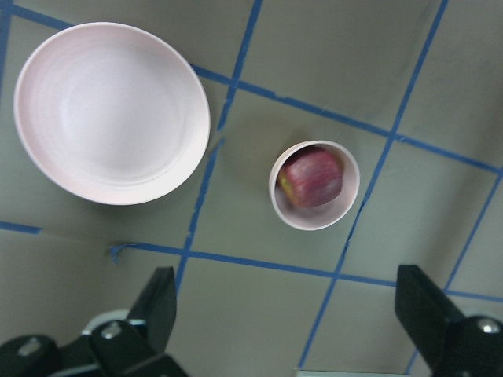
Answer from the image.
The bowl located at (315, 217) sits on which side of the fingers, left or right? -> Right
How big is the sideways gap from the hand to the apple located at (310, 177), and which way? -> Right 4.4 centimetres
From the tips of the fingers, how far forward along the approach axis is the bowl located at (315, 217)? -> 32.3 centimetres
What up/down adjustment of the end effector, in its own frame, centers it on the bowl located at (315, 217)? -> Down 7.0 centimetres
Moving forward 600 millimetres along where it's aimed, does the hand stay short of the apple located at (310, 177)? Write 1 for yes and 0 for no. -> 0
